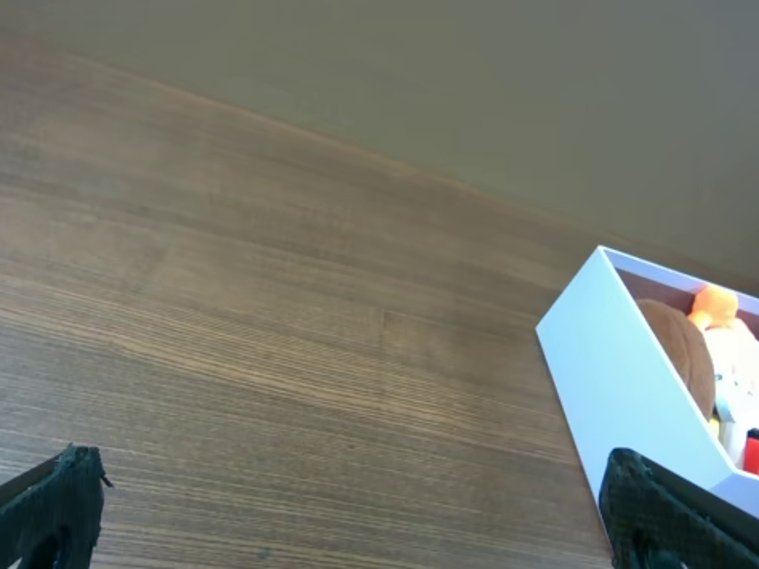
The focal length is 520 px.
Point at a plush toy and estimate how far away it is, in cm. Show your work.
Pixel: (679, 337)
Edge pixels: (658, 301), (714, 396)
Span in pixels = √((714 - 658)² + (396 - 301)²) = 110 px
Physical span ≈ 7.0 cm
Depth = focal length × physical span / span in pixels = 520 × 7.0 / 110 = 33.1 cm
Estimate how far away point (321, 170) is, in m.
0.53
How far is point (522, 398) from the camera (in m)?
0.37
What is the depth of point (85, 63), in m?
0.54
